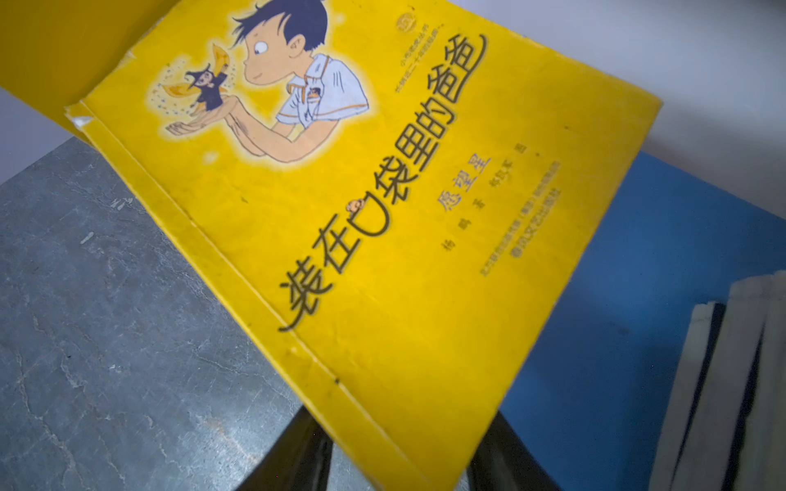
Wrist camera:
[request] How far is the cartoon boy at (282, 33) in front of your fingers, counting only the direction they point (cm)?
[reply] 8.1
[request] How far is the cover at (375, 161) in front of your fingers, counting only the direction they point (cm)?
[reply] 3.3
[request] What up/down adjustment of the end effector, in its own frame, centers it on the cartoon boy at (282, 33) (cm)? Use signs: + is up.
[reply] +10.9
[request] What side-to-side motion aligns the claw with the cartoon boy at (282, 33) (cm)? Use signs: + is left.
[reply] +5.0
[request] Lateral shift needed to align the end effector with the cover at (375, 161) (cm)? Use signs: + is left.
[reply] +0.8
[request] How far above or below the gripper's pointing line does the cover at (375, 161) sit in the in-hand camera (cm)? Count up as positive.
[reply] +6.8
